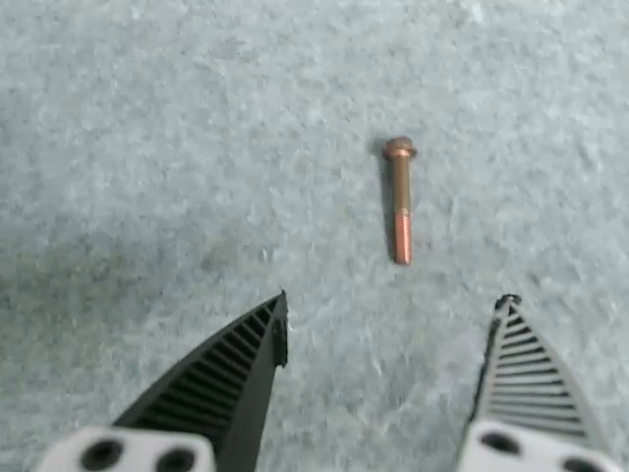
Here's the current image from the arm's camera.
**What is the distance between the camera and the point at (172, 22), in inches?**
11.6 in

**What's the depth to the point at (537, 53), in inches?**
11.9 in

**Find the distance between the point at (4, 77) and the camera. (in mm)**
276 mm

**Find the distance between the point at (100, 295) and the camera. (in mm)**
233 mm

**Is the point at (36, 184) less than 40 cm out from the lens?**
Yep

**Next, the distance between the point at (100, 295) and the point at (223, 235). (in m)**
0.070 m

